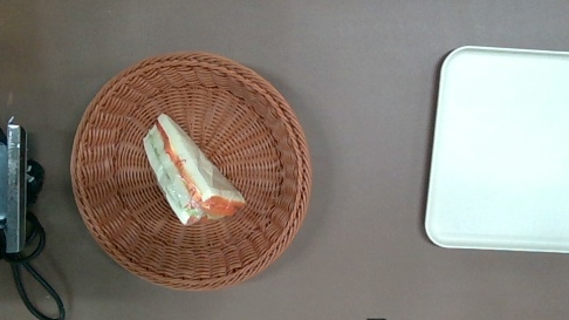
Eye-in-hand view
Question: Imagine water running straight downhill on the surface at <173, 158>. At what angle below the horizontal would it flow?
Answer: Around 43 degrees.

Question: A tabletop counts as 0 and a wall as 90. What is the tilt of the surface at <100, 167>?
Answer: Around 58 degrees.

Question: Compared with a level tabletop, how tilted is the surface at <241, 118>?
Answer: Around 3 degrees.

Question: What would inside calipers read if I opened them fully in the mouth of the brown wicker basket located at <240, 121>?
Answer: Around 0.274 m.

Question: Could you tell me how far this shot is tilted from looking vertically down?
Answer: Around 8 degrees.

